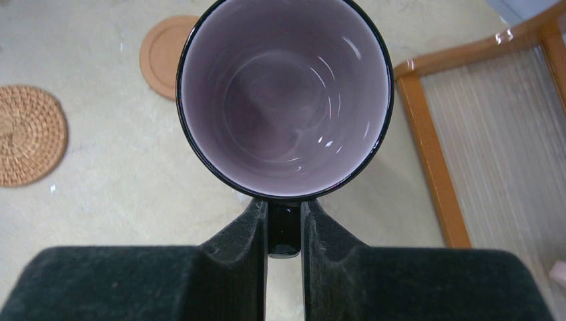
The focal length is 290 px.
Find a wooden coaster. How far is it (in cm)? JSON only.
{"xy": [165, 38], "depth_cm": 29.4}
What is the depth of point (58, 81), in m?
0.289
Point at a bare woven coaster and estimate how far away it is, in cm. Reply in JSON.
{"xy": [32, 117], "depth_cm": 27.9}
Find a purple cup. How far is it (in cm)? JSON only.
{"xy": [286, 71], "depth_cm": 15.2}
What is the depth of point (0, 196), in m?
0.276
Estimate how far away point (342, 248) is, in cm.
7.6
